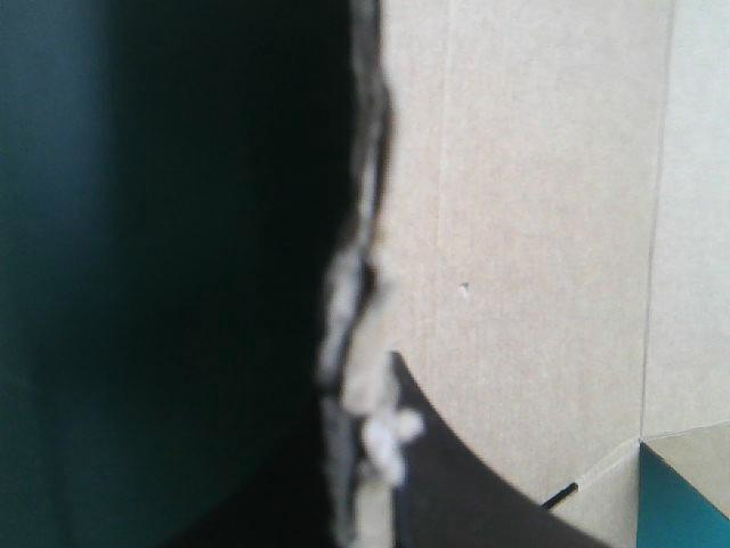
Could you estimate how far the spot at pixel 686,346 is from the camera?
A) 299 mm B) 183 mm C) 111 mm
A)
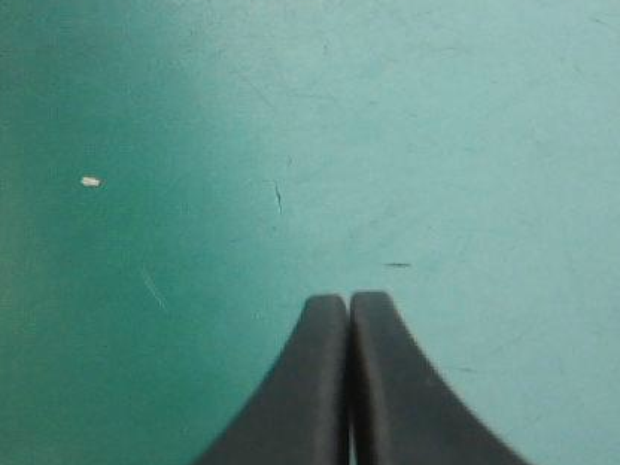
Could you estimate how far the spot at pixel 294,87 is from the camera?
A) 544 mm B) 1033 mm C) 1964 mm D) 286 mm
D)
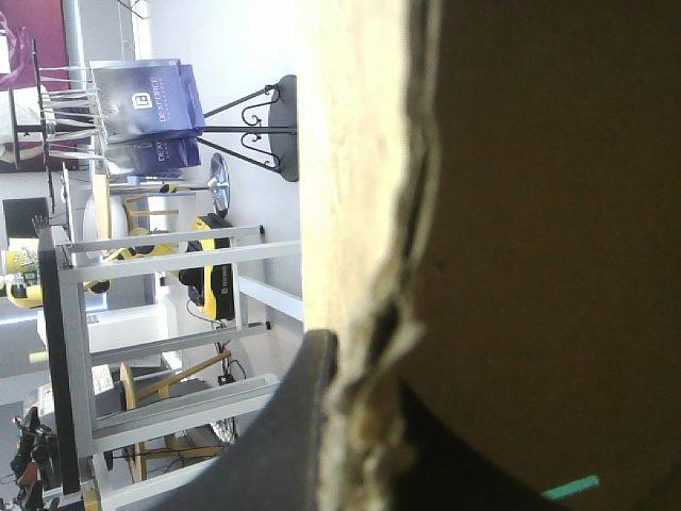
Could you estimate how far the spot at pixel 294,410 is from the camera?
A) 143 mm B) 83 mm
B)
